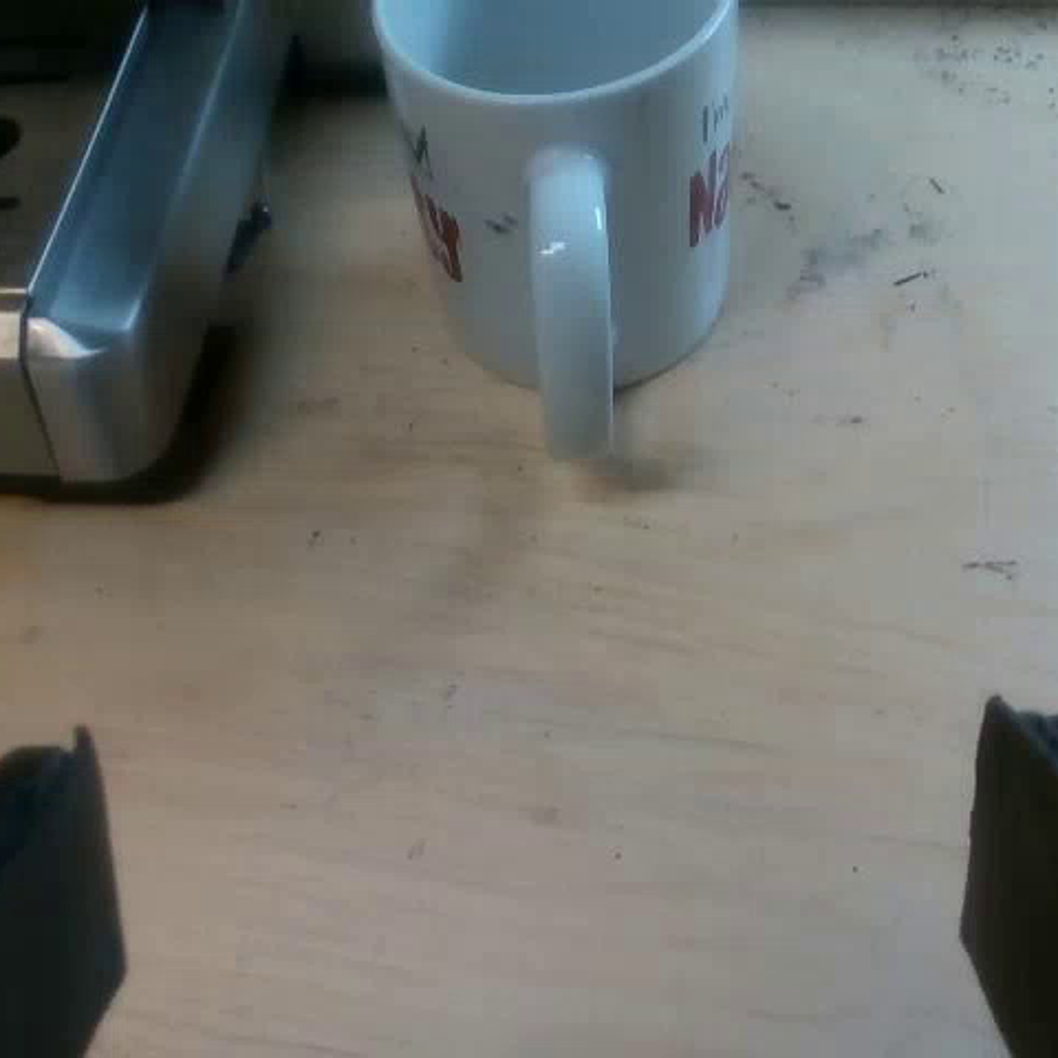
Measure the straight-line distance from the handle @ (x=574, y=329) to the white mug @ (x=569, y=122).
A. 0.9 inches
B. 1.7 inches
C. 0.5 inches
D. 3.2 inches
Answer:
B. 1.7 inches
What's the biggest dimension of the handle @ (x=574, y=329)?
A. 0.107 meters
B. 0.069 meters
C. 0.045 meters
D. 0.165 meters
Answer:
B. 0.069 meters
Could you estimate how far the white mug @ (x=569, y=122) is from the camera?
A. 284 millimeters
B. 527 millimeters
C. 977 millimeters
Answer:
A. 284 millimeters
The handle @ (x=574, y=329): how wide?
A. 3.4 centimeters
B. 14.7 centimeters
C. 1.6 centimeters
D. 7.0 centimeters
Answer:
C. 1.6 centimeters
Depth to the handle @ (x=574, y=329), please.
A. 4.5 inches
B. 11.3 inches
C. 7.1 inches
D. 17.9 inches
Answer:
B. 11.3 inches
